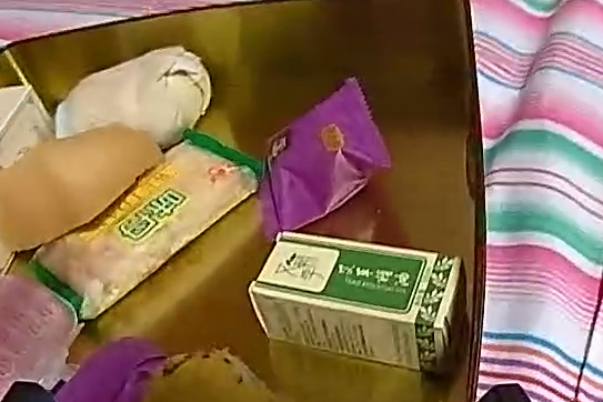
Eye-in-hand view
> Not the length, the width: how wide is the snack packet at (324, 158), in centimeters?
roughly 4.0 centimeters
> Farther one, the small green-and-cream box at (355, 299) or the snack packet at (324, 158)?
My answer is the snack packet.
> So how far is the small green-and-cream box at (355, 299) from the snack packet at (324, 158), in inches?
Straight line: 2.7 inches.
